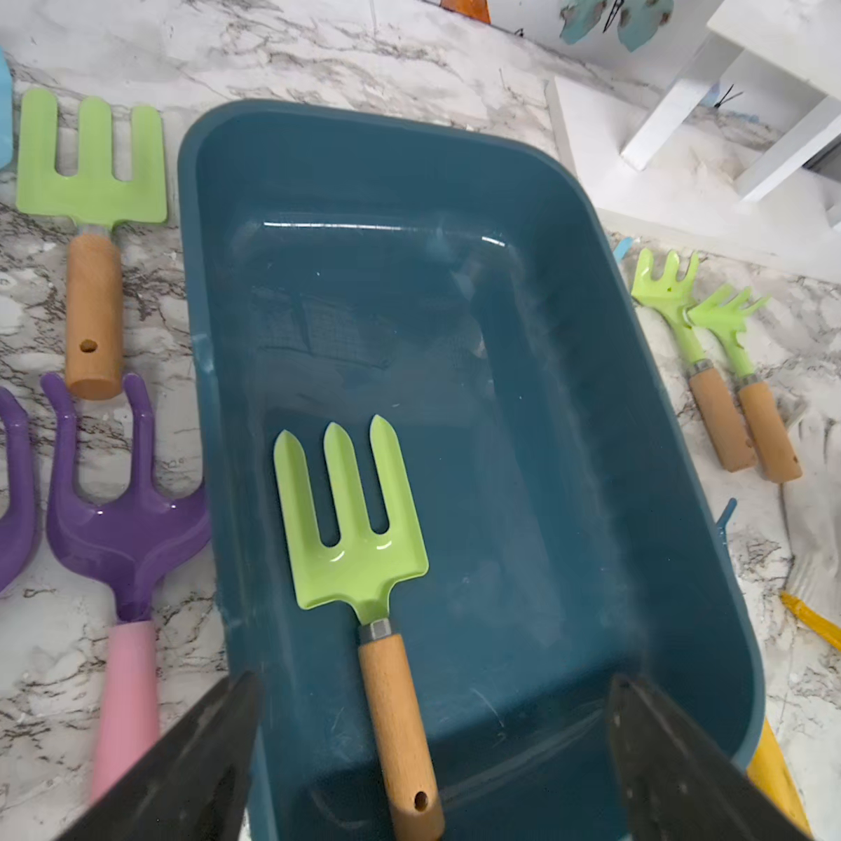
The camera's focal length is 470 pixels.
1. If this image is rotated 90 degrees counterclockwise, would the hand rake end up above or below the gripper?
below
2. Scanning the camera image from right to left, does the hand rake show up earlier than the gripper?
no
